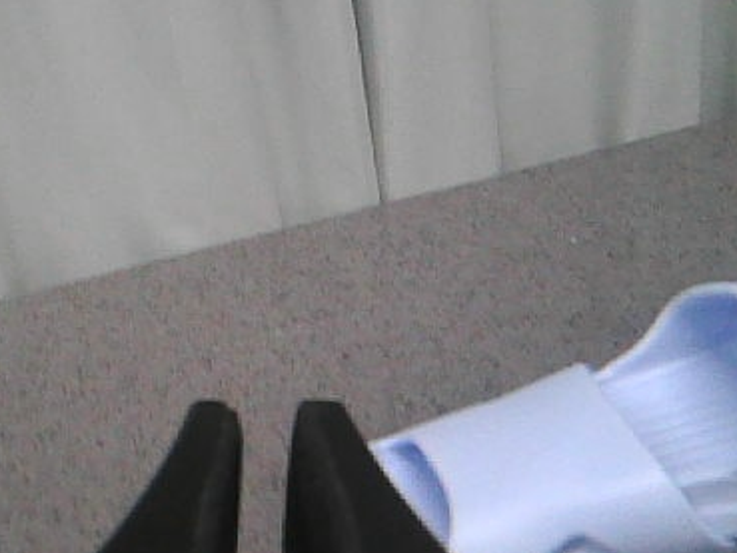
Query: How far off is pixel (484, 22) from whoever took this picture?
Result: 652 millimeters
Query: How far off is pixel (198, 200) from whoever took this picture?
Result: 625 millimeters
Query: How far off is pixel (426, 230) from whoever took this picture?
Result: 643 millimeters
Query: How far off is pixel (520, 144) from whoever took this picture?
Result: 723 millimeters
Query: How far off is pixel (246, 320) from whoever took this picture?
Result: 566 millimeters
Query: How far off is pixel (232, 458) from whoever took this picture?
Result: 98 millimeters
